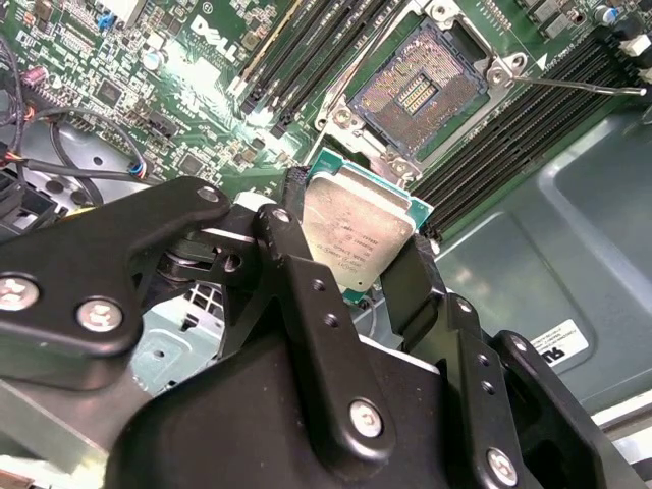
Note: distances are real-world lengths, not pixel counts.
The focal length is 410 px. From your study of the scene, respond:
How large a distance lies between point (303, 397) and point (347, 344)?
14mm

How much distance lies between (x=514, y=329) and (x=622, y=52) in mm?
148

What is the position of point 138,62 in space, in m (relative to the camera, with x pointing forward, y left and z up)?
(0.217, 0.101, 0.097)

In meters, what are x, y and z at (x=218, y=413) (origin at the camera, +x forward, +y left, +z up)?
(0.060, 0.016, -0.026)

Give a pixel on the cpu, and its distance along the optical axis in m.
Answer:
[357,229], 0.150 m

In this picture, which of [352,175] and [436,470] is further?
[352,175]

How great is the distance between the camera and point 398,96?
0.221 metres

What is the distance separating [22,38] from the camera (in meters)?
0.211

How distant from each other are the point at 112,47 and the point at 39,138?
7.7 centimetres

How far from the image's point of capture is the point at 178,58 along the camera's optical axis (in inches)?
8.48

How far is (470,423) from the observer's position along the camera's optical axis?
74 mm

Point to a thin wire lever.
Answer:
[571, 86]

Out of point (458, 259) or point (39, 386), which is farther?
point (458, 259)

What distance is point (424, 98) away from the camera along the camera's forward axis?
0.222 m

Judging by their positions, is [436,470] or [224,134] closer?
[436,470]

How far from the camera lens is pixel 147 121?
23.5 cm

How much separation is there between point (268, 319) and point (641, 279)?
0.537 ft

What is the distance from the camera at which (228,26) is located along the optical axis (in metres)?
0.206

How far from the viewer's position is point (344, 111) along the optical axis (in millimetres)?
223
